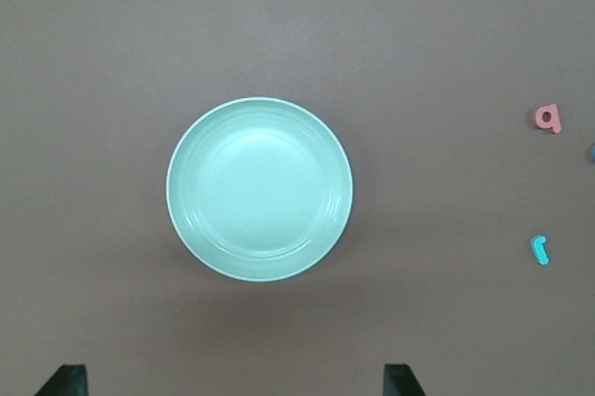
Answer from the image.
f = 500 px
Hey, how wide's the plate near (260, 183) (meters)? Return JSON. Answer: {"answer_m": 0.195}
